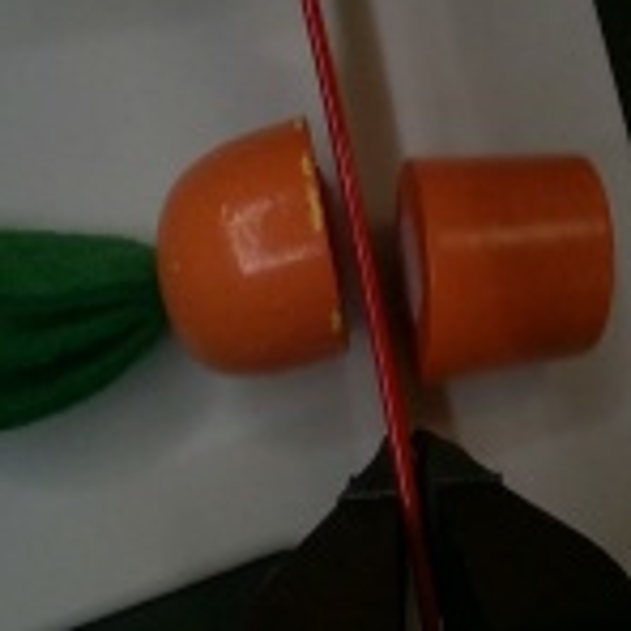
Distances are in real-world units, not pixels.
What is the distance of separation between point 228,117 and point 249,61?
12 mm

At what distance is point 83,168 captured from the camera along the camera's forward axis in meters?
0.165

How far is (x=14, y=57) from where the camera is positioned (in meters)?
0.170

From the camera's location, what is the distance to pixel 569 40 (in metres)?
0.166

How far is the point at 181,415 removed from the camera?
6.14 inches

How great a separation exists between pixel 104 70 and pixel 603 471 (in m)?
0.139

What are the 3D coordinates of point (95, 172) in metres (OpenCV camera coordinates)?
(-0.051, -0.025, 0.165)

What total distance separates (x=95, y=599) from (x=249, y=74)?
97 mm

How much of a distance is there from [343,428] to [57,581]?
0.067m

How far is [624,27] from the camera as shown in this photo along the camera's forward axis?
16.7cm

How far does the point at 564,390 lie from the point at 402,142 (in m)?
0.059

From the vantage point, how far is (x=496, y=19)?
6.59 inches

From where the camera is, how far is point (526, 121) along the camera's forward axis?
163 millimetres

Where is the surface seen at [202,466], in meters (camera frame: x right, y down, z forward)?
(-0.025, 0.026, 0.154)

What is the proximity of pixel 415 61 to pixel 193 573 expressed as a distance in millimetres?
105

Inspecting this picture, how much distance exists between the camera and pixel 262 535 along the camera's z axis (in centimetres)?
15.1

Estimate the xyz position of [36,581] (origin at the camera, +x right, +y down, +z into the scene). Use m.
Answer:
(-0.061, 0.044, 0.152)

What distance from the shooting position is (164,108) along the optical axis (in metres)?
0.167
